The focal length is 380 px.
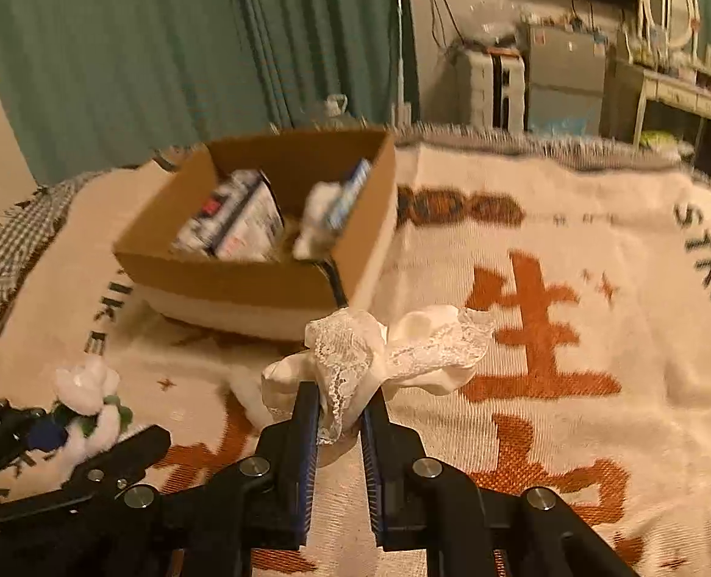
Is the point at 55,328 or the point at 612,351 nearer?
the point at 612,351

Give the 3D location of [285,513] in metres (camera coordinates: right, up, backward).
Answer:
(-0.014, -0.045, -0.065)

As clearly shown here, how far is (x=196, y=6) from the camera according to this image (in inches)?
49.40

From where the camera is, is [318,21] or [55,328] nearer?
[55,328]

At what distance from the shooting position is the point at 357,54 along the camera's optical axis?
183.9 centimetres

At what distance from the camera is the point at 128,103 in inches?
40.98

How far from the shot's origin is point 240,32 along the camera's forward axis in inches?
66.25

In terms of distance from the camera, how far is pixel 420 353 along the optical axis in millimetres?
127

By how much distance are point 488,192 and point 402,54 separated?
177.5 cm

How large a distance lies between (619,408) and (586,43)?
5.768 feet

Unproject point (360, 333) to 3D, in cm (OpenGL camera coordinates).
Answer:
(0.2, -1.5, -12.6)

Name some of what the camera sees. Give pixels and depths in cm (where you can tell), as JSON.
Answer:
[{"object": "cream blanket", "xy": [613, 436], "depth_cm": 21.5}, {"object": "white lace cloth", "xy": [382, 354]}]

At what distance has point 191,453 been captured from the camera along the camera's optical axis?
26.2cm

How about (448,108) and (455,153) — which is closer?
(455,153)

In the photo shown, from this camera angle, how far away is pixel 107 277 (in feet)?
1.396

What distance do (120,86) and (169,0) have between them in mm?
519

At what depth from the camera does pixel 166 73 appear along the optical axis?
118.9cm

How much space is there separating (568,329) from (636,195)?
10.18 inches
